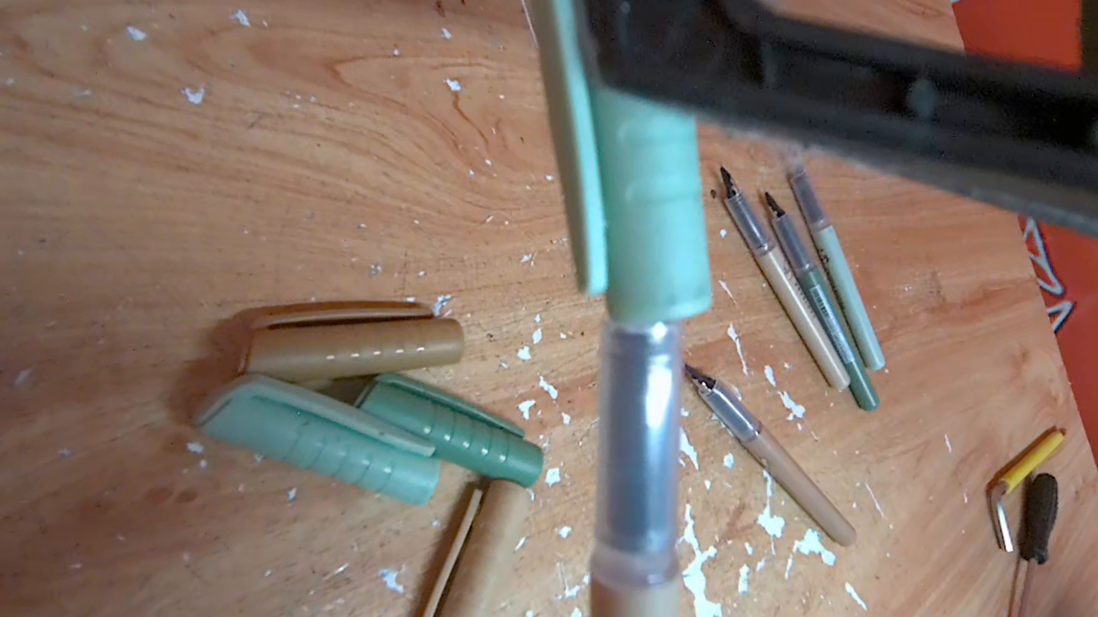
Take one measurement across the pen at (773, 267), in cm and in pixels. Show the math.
Physical span ≈ 12.1 cm
Opposite edges: (719, 174), (844, 388)
Apparent span = √((844 − 719)² + (388 − 174)²) = 248 px
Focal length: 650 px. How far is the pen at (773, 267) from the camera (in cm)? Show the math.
Distance = focal length × physical span / apparent span = 650 × 12.1 / 248 = 31.7 cm
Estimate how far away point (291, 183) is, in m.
0.181
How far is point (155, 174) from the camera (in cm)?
16.0
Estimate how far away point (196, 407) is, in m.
0.154
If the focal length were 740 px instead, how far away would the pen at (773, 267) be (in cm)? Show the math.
Distance = focal length × physical span / apparent span = 740 × 12.1 / 248 = 36.1 cm
